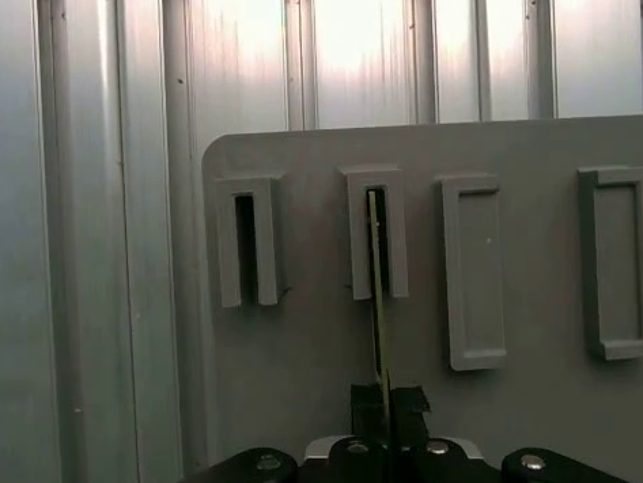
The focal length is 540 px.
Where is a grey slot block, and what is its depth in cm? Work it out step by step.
Location: (469, 197)
Edge pixels: (468, 176), (479, 369)
Apparent size = sqrt((479 - 468)**2 + (369 - 176)**2) = 193 px
Physical size ~ 5.8 cm
Depth = focal length * physical size / apparent size = 540 * 5.8 / 193 = 16.2 cm
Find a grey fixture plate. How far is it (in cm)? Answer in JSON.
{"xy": [632, 415], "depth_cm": 17.4}
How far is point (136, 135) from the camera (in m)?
0.176
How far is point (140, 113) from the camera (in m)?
0.176
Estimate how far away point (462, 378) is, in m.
0.172
